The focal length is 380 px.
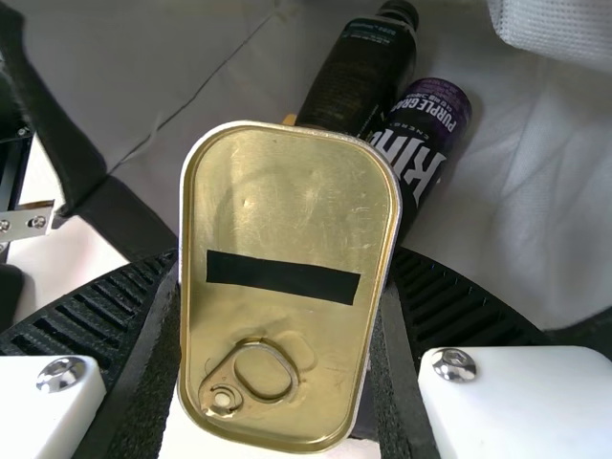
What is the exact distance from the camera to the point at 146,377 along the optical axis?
74 mm

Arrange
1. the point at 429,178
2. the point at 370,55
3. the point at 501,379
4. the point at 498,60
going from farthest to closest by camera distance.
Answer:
1. the point at 498,60
2. the point at 370,55
3. the point at 429,178
4. the point at 501,379

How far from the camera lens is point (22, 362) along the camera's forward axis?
64mm

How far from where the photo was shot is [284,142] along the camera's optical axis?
0.291 ft

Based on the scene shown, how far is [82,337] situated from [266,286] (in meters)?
0.042

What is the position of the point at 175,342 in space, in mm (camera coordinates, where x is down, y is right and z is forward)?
(29, -33, 95)

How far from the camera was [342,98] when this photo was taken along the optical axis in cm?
28.4

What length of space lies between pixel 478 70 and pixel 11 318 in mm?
469

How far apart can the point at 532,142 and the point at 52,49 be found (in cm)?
33.0

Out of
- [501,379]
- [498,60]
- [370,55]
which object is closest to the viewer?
[501,379]

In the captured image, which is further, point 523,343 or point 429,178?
point 429,178

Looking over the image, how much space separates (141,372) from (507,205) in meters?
0.294

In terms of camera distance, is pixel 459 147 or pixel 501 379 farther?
pixel 459 147

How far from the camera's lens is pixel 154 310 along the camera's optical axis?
8.7 cm

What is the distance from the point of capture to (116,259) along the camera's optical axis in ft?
1.078

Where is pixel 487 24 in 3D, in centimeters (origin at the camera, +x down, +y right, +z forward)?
(-20.0, 17.6, 36.3)

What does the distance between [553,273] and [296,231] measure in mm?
252

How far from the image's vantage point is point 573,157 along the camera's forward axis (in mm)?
299

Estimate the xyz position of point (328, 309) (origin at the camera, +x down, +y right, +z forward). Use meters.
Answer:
(0.021, 0.006, 0.099)

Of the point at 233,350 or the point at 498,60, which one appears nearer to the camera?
the point at 233,350

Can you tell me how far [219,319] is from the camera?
10.1 cm

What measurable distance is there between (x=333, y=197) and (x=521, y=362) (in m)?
0.051

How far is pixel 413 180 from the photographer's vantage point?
250 millimetres
